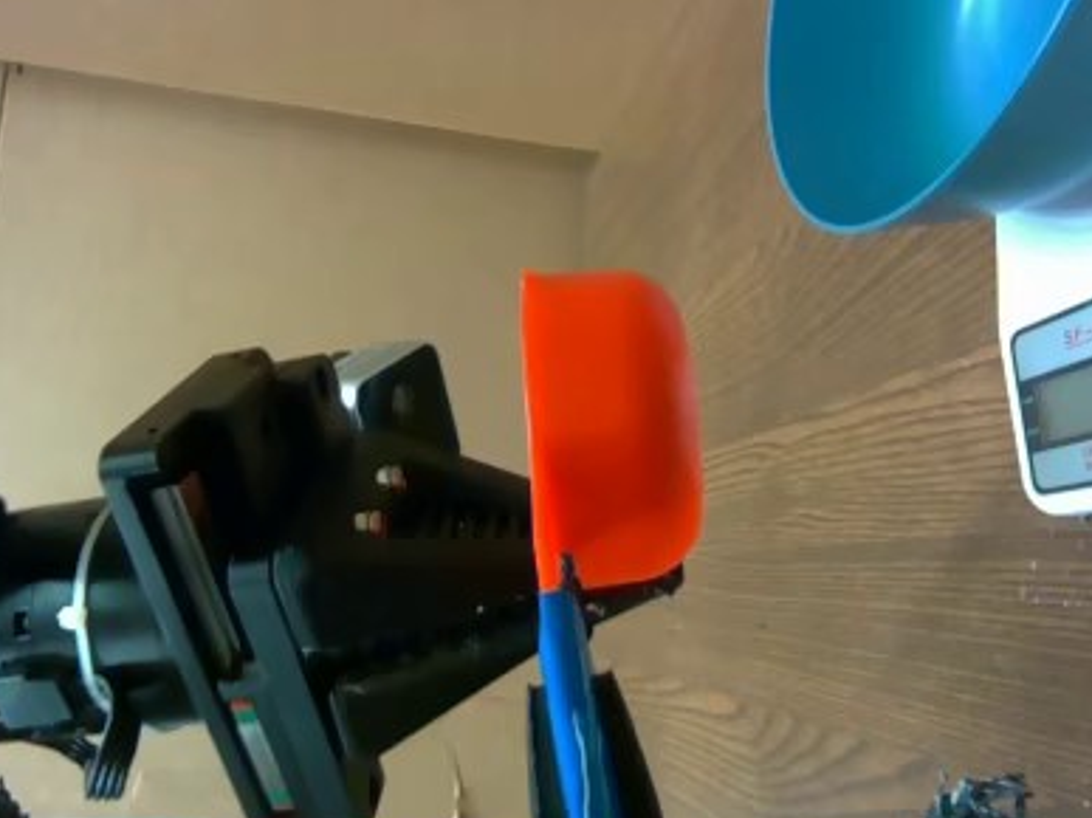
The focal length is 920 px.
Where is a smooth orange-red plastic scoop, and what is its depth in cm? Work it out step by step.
Position in the image: (605, 348)
Endpoints: (603, 275), (622, 582)
Apparent size = √((622 − 603)² + (582 − 275)²) = 308 px
True size ≈ 5.5 cm
Distance from the camera = focal length × true size ÷ apparent size = 920 × 5.5 ÷ 308 = 16.4 cm
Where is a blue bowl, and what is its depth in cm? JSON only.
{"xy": [955, 105], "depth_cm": 30.5}
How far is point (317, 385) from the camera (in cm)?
20.9
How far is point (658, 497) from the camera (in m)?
0.161
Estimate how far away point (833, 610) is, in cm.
45.1
